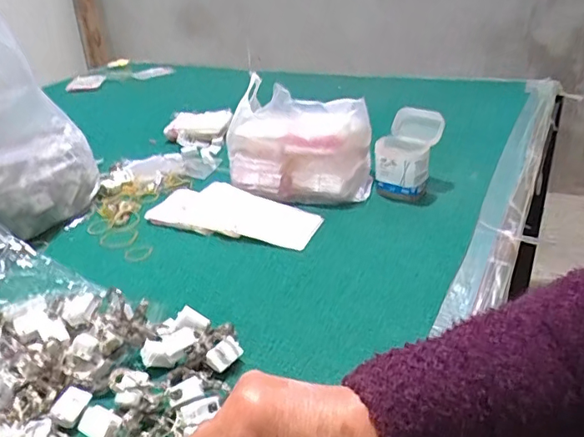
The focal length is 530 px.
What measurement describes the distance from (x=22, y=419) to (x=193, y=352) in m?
0.13

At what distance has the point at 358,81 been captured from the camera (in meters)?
1.20

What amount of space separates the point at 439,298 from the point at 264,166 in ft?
1.00

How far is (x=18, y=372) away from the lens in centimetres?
41.4

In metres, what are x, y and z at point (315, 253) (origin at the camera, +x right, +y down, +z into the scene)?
(0.027, 0.039, 0.591)

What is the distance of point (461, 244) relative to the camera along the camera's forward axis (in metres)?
0.58

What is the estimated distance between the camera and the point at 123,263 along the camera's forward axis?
23.70 inches

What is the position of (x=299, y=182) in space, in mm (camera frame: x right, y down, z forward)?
(9, -48, 701)

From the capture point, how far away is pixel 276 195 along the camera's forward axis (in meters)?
0.71

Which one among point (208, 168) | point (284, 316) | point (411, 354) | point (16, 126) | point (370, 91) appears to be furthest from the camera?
point (370, 91)

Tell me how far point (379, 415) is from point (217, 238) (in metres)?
0.40

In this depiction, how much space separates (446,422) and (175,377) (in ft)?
0.79

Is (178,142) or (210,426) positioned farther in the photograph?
(178,142)

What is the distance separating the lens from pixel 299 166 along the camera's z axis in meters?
0.69

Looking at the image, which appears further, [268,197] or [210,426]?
[268,197]

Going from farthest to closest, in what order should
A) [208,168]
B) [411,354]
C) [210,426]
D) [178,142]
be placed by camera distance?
1. [178,142]
2. [208,168]
3. [411,354]
4. [210,426]

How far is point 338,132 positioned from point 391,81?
50.8 cm

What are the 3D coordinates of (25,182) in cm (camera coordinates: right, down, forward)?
(-32.4, -4.4, 64.2)

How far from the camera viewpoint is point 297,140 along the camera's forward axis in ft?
2.24

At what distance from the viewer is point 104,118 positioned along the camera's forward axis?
133.5cm

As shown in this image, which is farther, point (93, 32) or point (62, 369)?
point (93, 32)

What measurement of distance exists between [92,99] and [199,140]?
57.0cm

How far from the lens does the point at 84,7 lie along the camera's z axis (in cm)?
255.1
